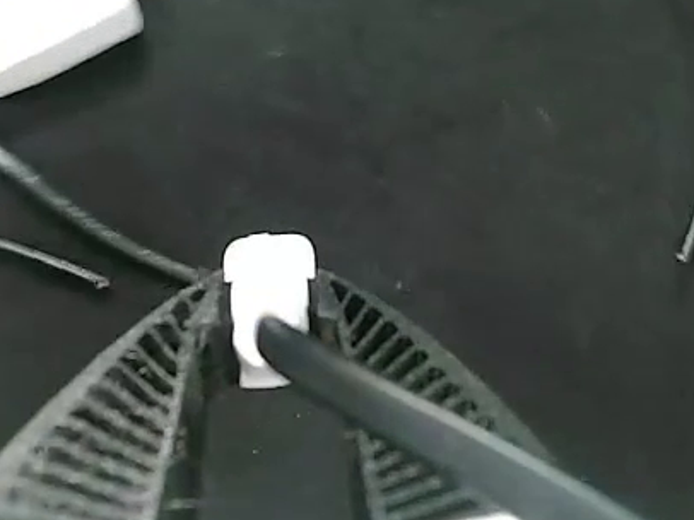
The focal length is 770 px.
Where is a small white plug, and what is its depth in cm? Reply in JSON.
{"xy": [269, 267], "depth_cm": 12.8}
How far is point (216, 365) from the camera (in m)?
0.116
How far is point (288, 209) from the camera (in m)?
0.211
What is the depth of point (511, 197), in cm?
21.4
